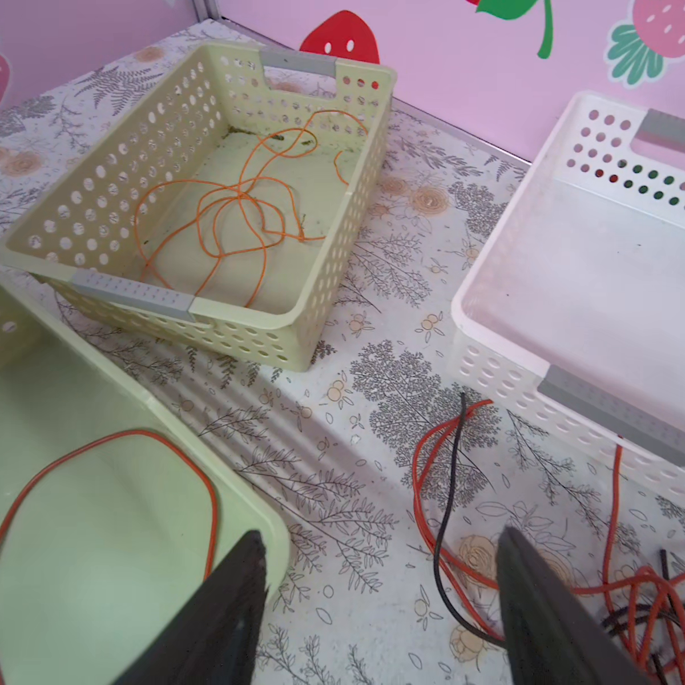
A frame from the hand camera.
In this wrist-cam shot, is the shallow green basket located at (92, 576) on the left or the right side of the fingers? Left
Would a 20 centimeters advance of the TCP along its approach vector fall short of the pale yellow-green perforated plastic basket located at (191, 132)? Yes
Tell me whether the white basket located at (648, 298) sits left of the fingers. No
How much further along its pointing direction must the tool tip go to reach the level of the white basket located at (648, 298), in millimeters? 254 millimeters
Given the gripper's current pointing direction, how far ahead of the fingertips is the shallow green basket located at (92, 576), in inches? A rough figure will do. 3 inches
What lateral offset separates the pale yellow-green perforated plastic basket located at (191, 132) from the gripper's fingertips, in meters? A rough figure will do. 0.19 meters left
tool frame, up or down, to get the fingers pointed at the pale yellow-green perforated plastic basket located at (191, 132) Up
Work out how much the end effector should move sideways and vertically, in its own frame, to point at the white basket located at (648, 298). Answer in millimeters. 241 millimeters right, 40 millimeters down
